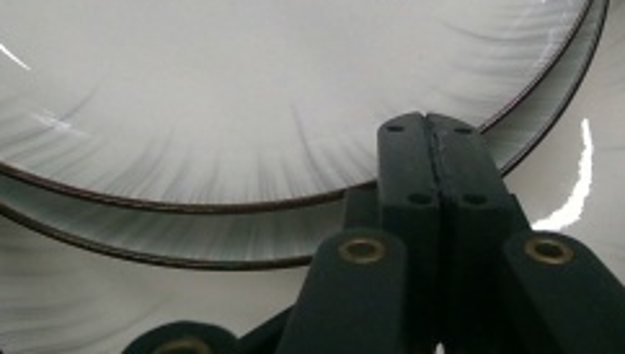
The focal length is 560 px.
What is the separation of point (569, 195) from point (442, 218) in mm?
68

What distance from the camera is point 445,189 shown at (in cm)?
8.3

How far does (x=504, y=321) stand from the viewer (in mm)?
72

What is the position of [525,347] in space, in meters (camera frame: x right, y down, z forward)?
(0.026, 0.021, 0.066)

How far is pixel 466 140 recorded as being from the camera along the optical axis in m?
0.096

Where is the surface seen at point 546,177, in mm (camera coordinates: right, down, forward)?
(59, 0, 136)

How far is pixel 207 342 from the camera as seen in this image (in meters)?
0.062

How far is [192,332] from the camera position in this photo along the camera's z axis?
0.209 ft

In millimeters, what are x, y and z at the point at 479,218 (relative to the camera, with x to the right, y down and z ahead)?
(23, 6, 76)

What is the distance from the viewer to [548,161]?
0.454 ft

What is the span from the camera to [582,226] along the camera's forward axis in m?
0.125

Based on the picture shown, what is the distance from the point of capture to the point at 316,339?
0.193ft

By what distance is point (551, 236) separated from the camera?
71 mm
